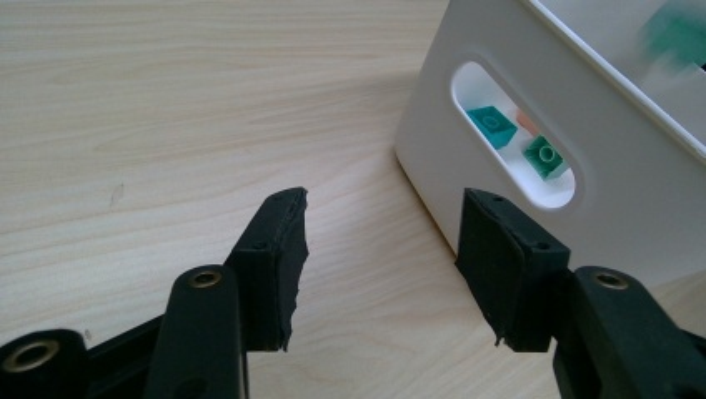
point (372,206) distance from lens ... 0.254 m
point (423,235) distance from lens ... 0.251 m
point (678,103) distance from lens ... 0.307 m
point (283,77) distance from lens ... 0.304 m
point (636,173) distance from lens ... 0.126 m
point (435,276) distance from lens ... 0.236 m
